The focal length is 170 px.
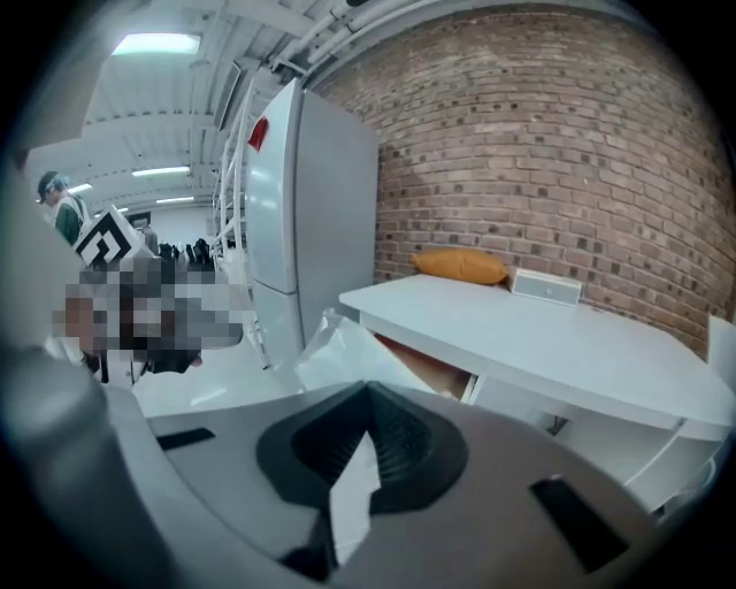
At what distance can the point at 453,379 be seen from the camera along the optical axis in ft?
1.38

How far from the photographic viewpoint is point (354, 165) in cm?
70.9

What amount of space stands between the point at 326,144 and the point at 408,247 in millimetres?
636

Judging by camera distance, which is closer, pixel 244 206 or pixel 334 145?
pixel 334 145

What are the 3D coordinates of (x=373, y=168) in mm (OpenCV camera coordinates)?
(14, -684, 810)

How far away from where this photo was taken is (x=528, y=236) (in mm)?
544

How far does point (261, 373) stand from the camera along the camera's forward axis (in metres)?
1.15

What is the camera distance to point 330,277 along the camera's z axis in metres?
0.77

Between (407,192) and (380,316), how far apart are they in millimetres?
795

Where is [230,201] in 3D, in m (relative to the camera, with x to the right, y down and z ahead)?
(-1.418, -0.950, 1.344)

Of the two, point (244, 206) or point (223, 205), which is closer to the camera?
point (244, 206)

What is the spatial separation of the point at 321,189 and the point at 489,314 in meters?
0.71

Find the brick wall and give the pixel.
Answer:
(541, 139)

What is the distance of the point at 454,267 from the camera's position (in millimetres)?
630

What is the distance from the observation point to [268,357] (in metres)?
1.08

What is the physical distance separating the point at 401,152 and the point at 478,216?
1.817ft

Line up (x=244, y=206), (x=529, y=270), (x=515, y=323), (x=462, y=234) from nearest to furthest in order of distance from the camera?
(x=515, y=323) < (x=529, y=270) < (x=462, y=234) < (x=244, y=206)

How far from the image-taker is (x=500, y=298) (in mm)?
462
